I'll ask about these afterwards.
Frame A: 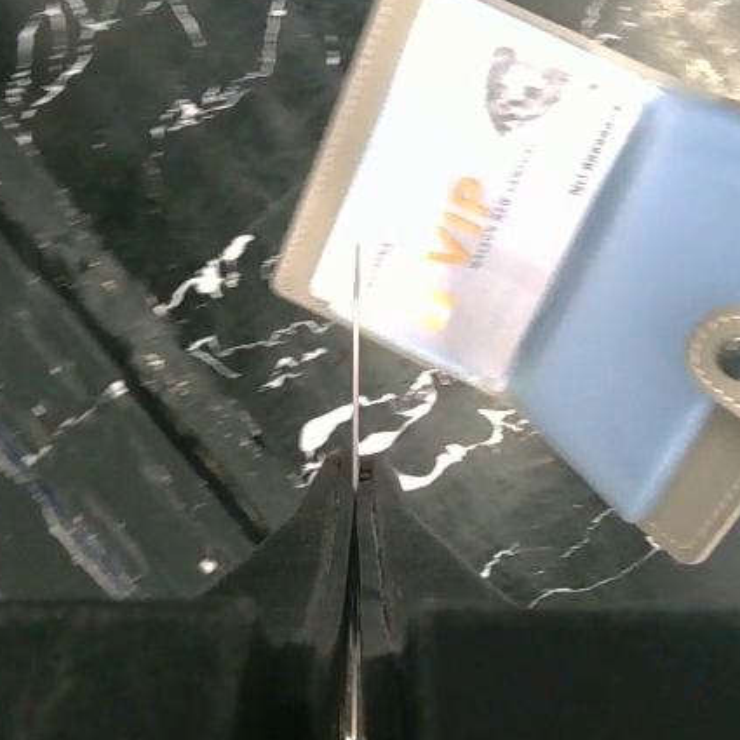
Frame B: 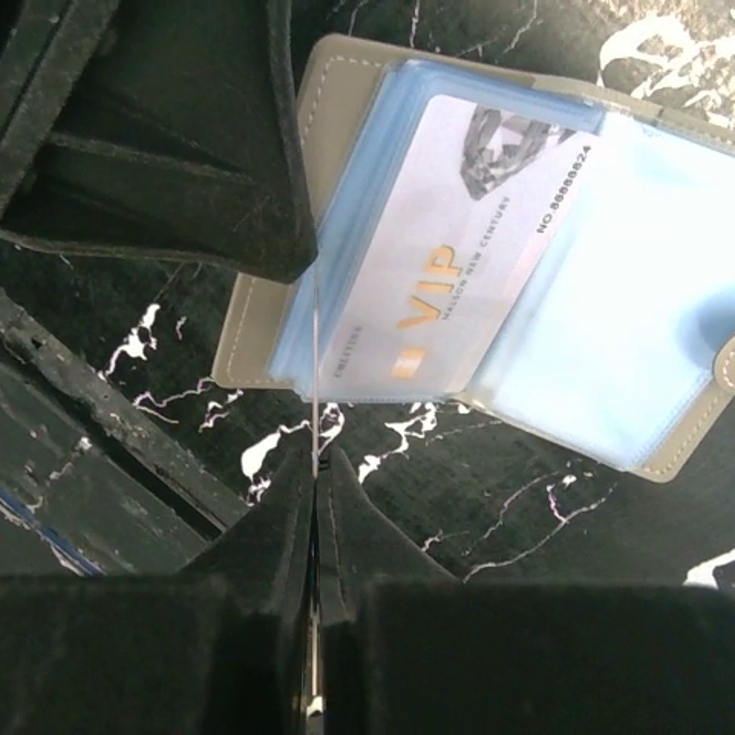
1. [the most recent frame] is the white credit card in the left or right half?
right
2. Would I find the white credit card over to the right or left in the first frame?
right
